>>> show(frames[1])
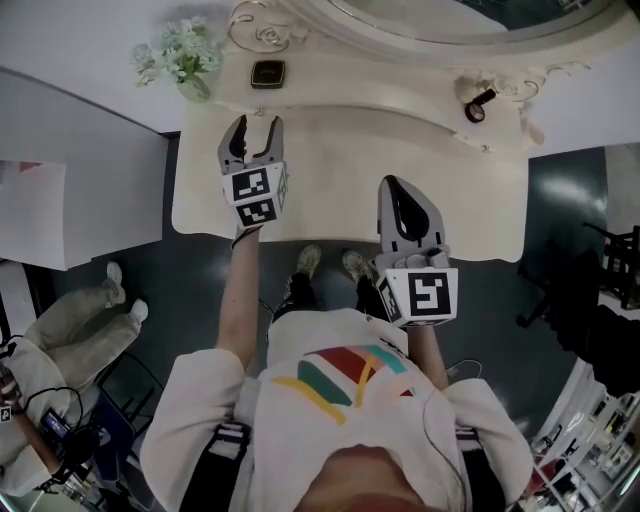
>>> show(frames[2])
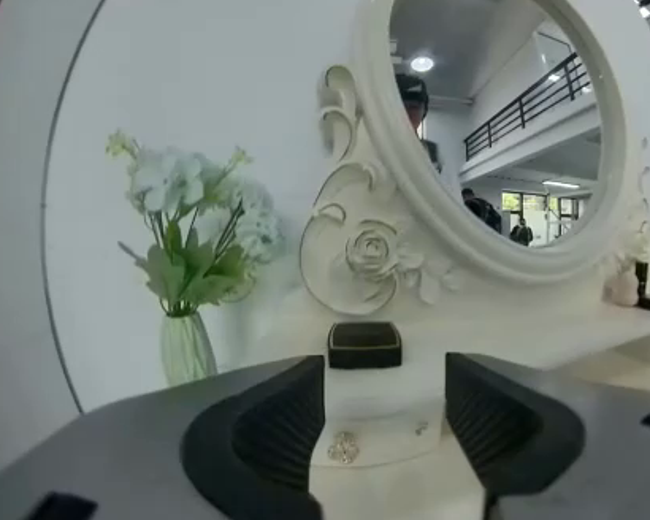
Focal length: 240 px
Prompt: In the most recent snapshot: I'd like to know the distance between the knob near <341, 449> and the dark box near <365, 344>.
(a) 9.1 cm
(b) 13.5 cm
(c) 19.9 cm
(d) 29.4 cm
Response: (a)

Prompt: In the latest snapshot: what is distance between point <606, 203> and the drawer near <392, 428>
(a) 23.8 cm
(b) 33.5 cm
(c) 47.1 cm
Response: (c)

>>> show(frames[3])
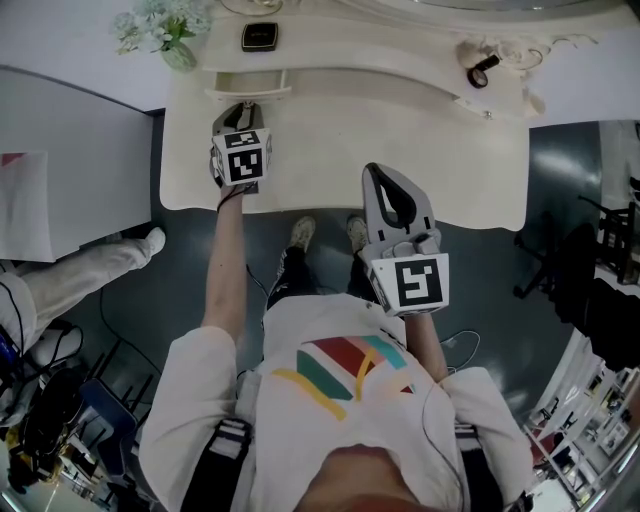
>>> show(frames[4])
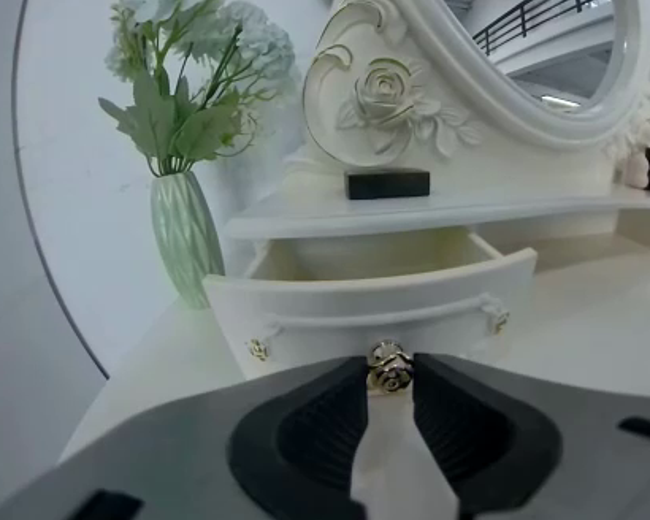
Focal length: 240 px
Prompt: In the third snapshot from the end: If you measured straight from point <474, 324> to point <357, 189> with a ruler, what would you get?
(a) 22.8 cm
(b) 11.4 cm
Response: (a)

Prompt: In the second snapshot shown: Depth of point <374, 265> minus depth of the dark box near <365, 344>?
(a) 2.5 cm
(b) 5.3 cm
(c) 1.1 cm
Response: (b)

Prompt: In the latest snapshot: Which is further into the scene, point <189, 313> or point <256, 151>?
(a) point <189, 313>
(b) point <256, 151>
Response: (b)

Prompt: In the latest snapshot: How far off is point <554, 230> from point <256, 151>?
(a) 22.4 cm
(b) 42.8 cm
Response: (b)

